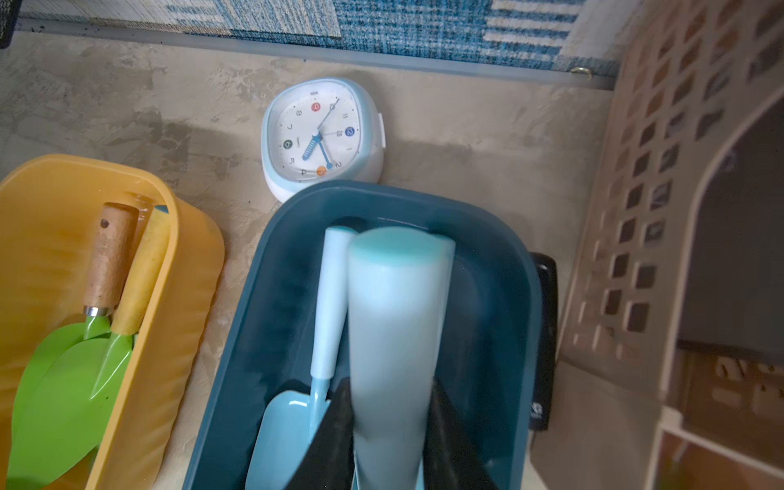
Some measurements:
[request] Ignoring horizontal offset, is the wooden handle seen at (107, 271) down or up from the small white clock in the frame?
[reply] down
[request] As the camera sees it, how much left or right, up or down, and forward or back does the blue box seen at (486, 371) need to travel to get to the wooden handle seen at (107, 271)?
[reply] left: 29.6 centimeters; up: 6.0 centimeters; forward: 3.7 centimeters
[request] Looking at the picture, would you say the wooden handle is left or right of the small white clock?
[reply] left
